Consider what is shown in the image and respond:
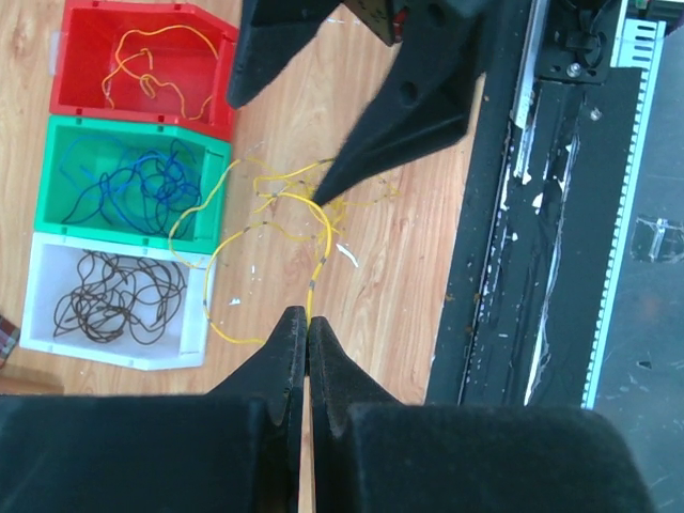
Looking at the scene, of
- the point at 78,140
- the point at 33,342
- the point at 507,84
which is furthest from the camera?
the point at 507,84

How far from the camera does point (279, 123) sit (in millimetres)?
517

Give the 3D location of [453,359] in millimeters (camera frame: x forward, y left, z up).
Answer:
(509, -120, -112)

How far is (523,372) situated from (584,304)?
0.095 meters

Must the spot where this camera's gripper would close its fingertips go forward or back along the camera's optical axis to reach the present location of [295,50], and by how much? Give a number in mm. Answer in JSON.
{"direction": "forward", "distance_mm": 89}

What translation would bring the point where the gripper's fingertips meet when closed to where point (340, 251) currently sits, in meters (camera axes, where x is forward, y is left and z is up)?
(0.363, -0.009, 0.025)

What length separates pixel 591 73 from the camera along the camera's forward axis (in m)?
0.495

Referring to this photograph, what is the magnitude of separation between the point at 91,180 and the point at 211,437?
1.859ft

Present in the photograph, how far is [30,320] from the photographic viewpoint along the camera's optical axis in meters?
0.448

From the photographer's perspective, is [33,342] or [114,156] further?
[114,156]

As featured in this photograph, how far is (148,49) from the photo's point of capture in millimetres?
522

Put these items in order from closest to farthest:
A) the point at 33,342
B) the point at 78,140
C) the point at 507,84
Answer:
the point at 33,342, the point at 78,140, the point at 507,84

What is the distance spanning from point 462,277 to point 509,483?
49.2 cm

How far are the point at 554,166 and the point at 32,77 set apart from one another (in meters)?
0.613

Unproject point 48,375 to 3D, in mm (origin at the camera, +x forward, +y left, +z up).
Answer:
(527, 354, -144)

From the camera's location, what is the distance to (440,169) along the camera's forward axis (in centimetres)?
50.7

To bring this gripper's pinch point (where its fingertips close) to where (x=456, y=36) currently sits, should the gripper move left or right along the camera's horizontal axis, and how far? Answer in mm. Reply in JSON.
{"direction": "right", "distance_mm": 46}

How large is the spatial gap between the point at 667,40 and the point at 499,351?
14.31 inches

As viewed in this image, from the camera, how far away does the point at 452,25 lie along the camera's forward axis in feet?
0.458

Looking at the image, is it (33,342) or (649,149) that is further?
(649,149)

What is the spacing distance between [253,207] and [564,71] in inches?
14.12

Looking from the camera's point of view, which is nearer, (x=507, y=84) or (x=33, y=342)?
(x=33, y=342)

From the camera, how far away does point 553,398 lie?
0.491 m

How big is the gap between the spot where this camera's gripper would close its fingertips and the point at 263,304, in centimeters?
37.6

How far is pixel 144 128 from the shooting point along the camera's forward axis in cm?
44.4

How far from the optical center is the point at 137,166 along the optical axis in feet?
1.687

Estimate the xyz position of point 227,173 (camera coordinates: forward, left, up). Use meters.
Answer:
(0.519, 0.132, 0.094)
